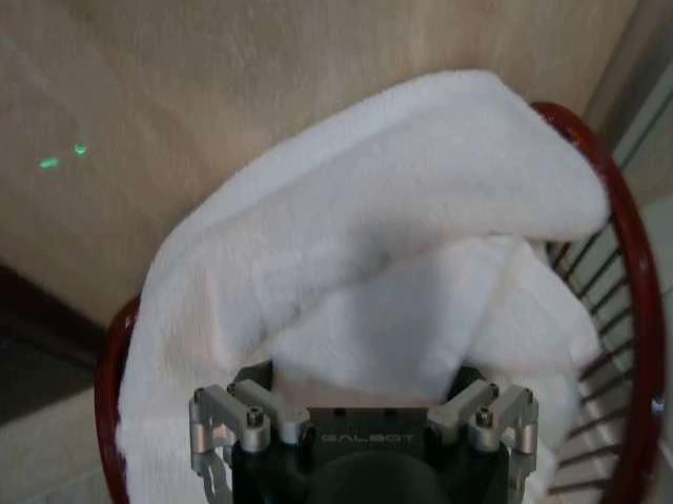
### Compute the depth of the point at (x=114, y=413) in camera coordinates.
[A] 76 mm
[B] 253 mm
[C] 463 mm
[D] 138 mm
B

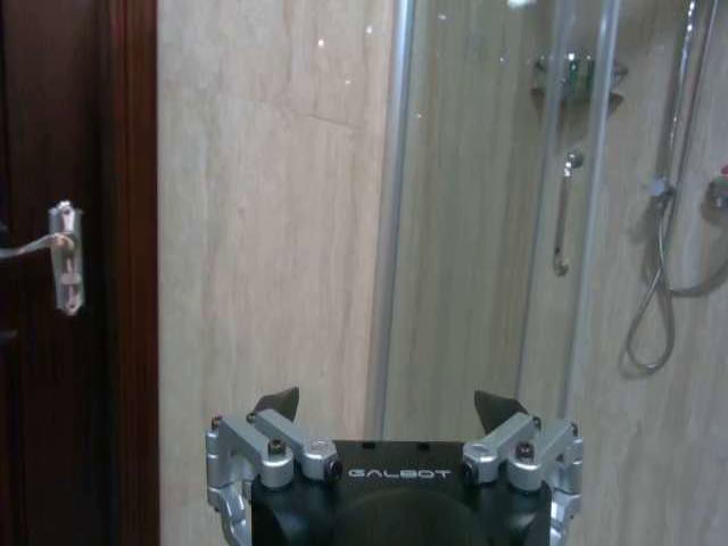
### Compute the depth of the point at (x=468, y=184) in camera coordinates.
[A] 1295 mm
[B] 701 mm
B

